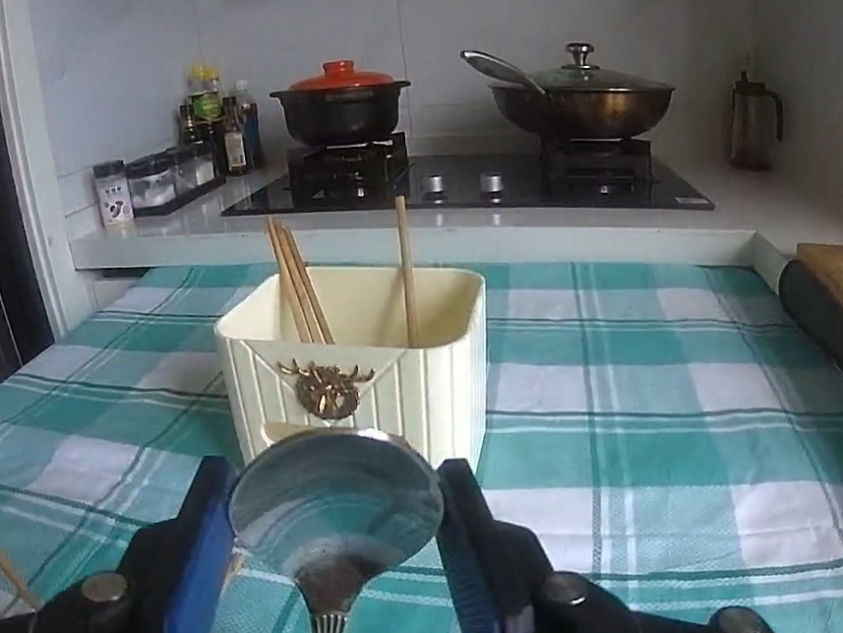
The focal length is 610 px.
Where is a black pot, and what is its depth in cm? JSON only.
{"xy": [323, 116], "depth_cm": 98.8}
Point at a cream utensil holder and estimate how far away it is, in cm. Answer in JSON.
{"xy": [421, 396], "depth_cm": 33.4}
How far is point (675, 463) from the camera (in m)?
0.372
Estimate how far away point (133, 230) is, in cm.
93.8
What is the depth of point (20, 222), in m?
0.874
